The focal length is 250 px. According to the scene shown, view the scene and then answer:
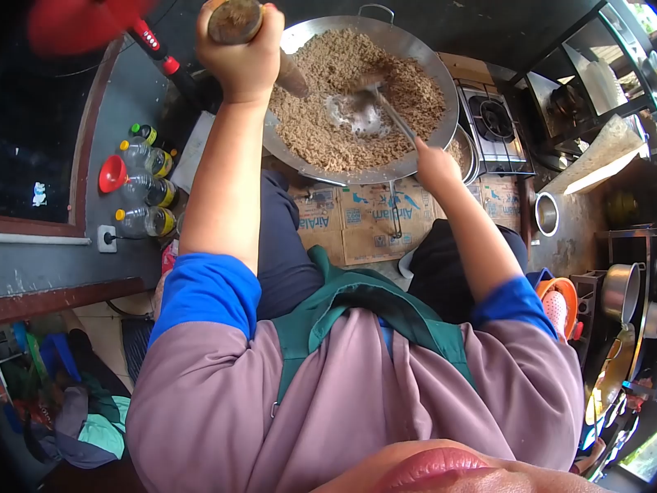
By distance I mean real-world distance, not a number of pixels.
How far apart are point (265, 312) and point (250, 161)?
0.702 feet

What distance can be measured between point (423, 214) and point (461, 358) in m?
0.75

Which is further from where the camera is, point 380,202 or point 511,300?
point 380,202

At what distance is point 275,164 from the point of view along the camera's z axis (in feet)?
2.79

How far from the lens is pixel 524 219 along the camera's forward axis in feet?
2.88

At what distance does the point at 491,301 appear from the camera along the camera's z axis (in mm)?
307

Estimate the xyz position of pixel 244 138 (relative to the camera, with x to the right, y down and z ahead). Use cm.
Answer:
(-8.6, -10.9, 23.2)

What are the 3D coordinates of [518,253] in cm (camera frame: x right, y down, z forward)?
(39.0, 1.5, 41.7)

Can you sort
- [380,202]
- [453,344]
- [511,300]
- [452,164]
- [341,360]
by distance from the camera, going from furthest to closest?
[380,202] > [452,164] > [511,300] > [453,344] > [341,360]

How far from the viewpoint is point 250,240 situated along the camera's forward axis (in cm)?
31.1

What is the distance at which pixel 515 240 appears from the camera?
1.386 ft

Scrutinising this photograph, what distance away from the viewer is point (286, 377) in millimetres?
184

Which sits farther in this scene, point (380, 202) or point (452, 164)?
point (380, 202)

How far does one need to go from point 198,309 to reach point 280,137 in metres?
0.56

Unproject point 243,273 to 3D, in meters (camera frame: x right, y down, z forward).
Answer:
(-0.097, 0.030, 0.275)

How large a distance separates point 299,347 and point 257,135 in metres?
0.22

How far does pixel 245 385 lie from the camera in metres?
0.15

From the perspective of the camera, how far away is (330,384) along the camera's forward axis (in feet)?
0.54

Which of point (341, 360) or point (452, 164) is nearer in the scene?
point (341, 360)

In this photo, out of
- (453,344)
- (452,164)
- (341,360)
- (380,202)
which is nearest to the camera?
(341,360)

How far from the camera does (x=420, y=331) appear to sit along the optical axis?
236mm

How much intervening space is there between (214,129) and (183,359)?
0.22 m

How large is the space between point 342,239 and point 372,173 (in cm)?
30.8
